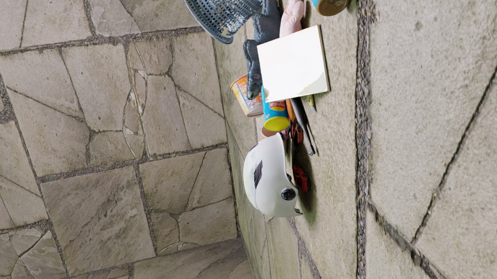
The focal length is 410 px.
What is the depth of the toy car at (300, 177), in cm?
118.7
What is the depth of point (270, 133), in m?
1.311
